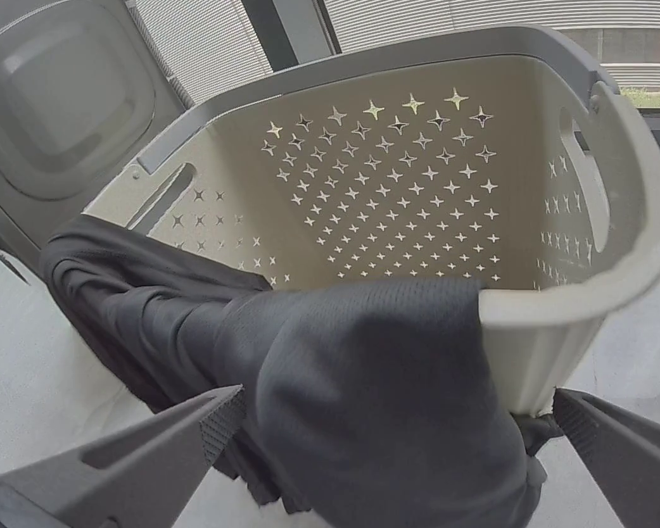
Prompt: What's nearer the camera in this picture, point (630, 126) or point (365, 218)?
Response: Point (630, 126)

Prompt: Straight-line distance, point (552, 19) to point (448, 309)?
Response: Approx. 69.1 centimetres

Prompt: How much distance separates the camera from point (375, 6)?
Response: Approx. 54.3 centimetres

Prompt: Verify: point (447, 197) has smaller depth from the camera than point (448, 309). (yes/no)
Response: No

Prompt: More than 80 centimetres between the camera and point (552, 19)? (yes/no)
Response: No

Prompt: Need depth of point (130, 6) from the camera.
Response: Approx. 43.6 centimetres

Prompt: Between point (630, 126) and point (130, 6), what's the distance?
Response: Approx. 70.6 centimetres

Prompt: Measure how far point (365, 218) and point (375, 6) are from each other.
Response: Approx. 47.7 centimetres

